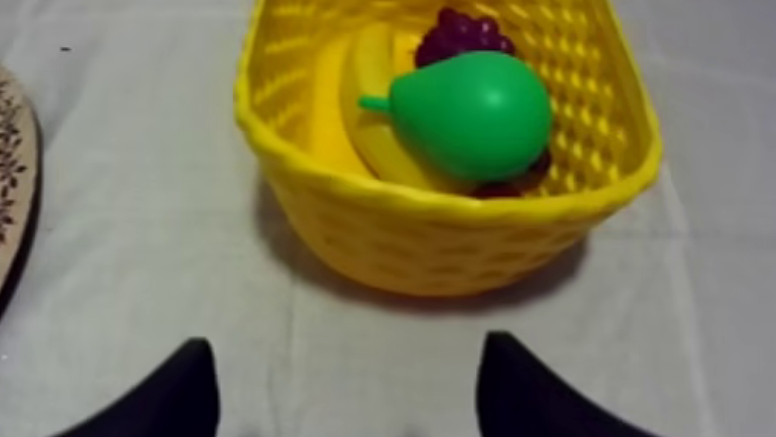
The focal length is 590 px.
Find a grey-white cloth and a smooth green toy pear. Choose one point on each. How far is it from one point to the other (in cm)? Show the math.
Grey-white cloth: at (756, 315), depth ≈ 30.5 cm
Smooth green toy pear: at (475, 111), depth ≈ 26.5 cm
Gap across the image ≈ 21.7 cm
Depth gap = 30.5 − 26.5 = 4.0 cm
Distance = √(gap across the image² + depth gap²) = √(21.7² + 4.0²) = 22.1 cm
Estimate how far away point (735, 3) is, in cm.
48.7
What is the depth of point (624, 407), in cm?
27.0
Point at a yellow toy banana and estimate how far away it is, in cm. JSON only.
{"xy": [349, 96], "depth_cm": 33.5}
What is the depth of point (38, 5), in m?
0.392
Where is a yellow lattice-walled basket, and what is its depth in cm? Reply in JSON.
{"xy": [452, 248], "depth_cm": 23.0}
